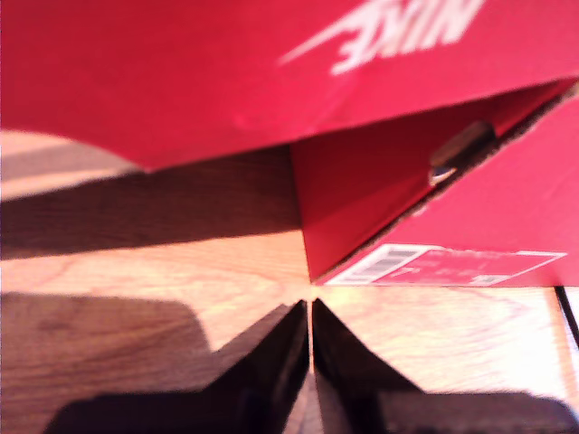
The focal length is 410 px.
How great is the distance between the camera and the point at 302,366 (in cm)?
11.0

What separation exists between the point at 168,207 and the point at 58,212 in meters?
0.04

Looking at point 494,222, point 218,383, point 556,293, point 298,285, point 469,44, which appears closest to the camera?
point 469,44

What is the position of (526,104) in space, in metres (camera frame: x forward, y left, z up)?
(0.077, -0.042, 0.023)

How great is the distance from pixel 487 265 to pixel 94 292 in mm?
145

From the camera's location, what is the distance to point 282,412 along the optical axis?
84mm

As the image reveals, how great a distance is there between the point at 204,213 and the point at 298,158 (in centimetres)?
4.9

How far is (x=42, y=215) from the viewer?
0.13 meters

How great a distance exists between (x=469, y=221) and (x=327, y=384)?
2.37 inches

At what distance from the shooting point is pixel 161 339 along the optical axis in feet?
0.43

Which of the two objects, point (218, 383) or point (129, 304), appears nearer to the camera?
point (218, 383)

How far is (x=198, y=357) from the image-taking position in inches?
5.31

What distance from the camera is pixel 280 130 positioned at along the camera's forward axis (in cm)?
6.5

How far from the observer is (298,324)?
0.11m

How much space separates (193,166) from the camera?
169mm

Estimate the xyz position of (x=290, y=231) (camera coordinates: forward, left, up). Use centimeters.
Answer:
(17.4, 0.4, -0.2)

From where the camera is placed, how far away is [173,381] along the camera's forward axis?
129mm

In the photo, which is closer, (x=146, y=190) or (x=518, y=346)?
(x=146, y=190)

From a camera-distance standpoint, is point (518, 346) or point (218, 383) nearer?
point (218, 383)

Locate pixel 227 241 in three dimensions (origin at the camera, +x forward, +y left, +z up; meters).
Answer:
(0.159, 0.028, -0.006)

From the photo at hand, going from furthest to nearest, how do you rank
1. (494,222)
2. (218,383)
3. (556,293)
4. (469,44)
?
1. (556,293)
2. (494,222)
3. (218,383)
4. (469,44)

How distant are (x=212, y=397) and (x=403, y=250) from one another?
8.8cm

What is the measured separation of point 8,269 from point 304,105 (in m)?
0.11
